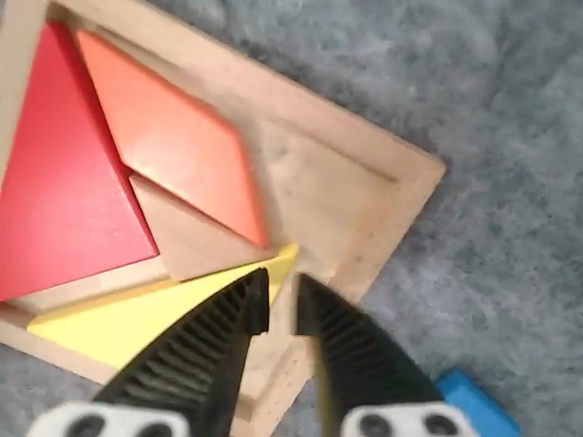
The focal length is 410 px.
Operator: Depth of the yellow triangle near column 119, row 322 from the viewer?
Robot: 0.147 meters.
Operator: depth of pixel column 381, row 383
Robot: 0.084 meters.
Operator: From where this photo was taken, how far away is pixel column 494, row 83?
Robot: 0.116 meters.
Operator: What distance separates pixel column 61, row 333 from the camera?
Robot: 0.151 meters.
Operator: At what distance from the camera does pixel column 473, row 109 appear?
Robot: 0.119 meters.
